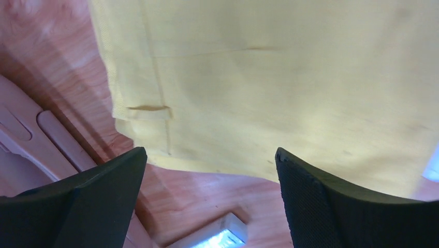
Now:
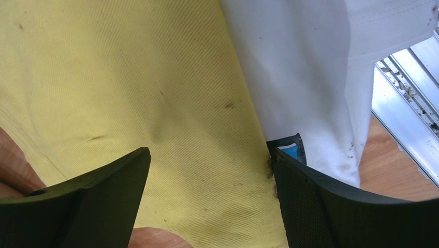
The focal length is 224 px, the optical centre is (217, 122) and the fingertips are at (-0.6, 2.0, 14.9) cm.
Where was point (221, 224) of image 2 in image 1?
[361, 169]
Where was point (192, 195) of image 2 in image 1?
[340, 136]
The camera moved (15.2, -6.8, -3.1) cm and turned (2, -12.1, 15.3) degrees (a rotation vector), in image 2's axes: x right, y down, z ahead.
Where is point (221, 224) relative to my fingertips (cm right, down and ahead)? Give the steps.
Same point in image 1: (361, 169)
Lens distortion: small
Without the rotation = (361, 169) rotated by (-2, 12.1, -15.3) degrees = (451, 132)
Parallax in x = 451 − 221 = 230 px
Pixels from centre = 451 − 217 = 234 px
Depth = (focal length × move right − pixels from centre × move ahead) / parallax = (224 × 15.2 − 234 × (-3.1)) / 230 = (3404.8 − (-725.4)) / 230 = 4130.2 / 230 = 18.0 cm
Right of the camera = (x − centre x) × depth / focal length = (221 − 217) × 18.0 / 224 = 0.3 cm
Down from the camera = (y − centre y) × depth / focal length = (224 − 122) × 18.0 / 224 = 8.2 cm
Offset = (right, down, depth) − fingertips = (0.3, 8.2, 18.0) − (-0.6, 2.0, 14.9) = (0.9, 6.2, 3.1) cm
Would the fingertips close on that exact spot? no
